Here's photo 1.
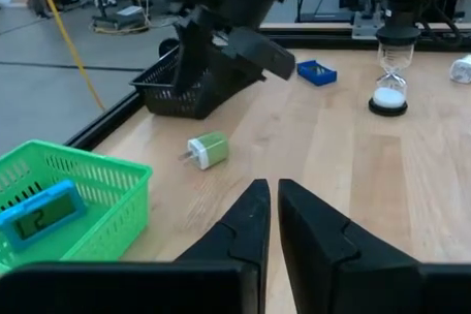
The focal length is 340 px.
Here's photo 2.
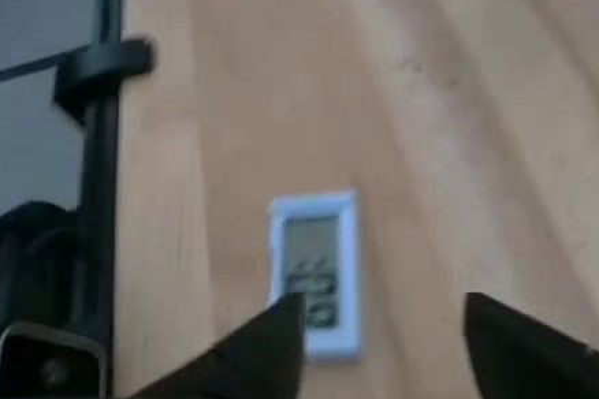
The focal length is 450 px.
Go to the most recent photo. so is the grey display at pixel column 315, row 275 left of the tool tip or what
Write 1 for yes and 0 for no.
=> 1
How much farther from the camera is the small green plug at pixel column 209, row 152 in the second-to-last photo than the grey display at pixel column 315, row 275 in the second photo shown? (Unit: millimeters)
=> 173 mm.
